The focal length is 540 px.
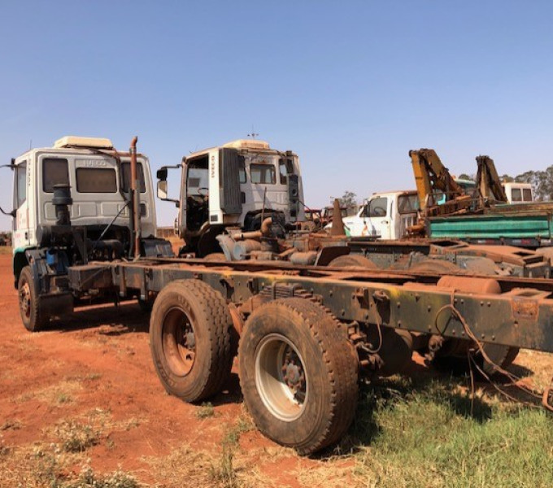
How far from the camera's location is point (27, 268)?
8430 millimetres

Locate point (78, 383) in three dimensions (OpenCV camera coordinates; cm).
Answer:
(-191, 135, 521)

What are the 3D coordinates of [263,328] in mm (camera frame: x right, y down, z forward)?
(-92, 575, 3684)

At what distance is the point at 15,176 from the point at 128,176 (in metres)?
1.82

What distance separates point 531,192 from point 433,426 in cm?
1675

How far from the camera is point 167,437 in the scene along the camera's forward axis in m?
3.88

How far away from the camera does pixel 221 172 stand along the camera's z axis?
9.69 m

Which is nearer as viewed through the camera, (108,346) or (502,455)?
(502,455)

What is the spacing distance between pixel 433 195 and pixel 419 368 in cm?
787

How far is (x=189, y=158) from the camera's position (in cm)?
1042

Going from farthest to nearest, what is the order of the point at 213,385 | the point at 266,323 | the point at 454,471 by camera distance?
the point at 213,385
the point at 266,323
the point at 454,471

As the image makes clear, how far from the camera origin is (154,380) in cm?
536

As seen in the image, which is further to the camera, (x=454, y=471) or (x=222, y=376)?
(x=222, y=376)

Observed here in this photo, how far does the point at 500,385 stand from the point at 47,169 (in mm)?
7048

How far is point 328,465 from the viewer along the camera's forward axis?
10.8 feet

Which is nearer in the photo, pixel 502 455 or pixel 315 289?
pixel 502 455

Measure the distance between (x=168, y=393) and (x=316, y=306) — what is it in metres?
1.99

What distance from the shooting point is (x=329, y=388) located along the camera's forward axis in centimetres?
316

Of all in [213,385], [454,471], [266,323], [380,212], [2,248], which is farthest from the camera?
[2,248]

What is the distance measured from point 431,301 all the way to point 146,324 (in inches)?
248

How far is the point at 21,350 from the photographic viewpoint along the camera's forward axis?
272 inches

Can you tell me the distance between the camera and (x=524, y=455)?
299 cm

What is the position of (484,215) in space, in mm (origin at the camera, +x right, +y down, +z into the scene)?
(3848, -520, 9992)
